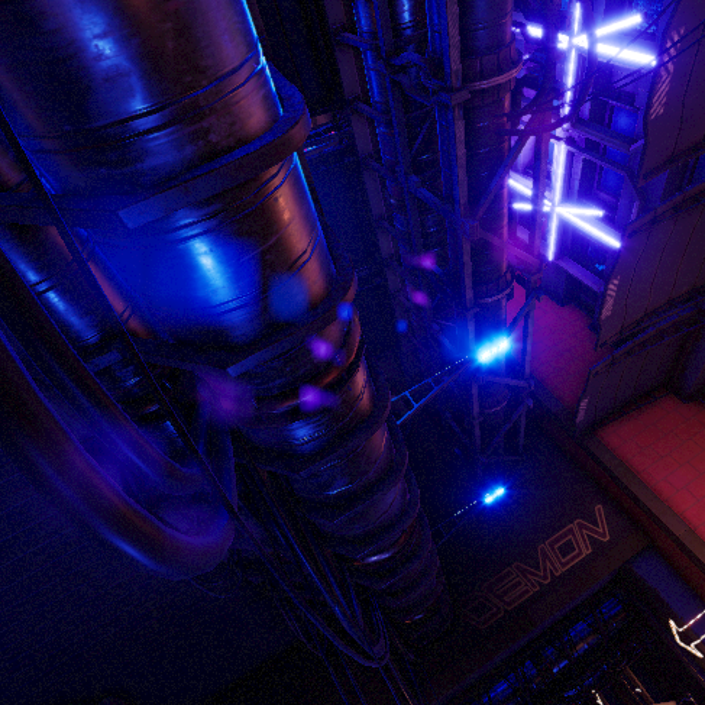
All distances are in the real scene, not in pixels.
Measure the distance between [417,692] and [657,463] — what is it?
998cm

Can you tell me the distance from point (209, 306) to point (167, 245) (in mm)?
601

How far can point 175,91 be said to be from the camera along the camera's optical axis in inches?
101

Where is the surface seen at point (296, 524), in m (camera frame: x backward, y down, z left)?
(-5.48, 1.94, 0.62)

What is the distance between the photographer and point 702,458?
47.8 feet

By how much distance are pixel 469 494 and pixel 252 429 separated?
1454 centimetres

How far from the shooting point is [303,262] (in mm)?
3867

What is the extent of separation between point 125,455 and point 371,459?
3737 millimetres

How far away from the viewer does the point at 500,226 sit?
31.6ft

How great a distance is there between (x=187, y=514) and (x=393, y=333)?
11.7 metres

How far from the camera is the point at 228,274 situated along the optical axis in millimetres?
3463

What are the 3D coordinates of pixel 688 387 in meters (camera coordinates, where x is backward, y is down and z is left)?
(-15.40, 1.16, -11.56)

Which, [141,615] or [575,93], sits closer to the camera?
[141,615]

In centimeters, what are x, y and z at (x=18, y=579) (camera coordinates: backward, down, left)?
(-799, 358, 530)

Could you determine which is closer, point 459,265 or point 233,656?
point 459,265

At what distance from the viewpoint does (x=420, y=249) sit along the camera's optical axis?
11.9m

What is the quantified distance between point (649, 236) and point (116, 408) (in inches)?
426

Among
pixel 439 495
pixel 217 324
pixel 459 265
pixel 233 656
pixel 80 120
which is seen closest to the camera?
pixel 80 120

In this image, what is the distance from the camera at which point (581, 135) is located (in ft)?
46.2

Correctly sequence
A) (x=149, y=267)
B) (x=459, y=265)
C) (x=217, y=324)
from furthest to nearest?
(x=459, y=265)
(x=217, y=324)
(x=149, y=267)

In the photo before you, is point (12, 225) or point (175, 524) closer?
point (12, 225)

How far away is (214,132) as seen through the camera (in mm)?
2810

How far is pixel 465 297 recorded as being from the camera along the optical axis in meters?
10.5
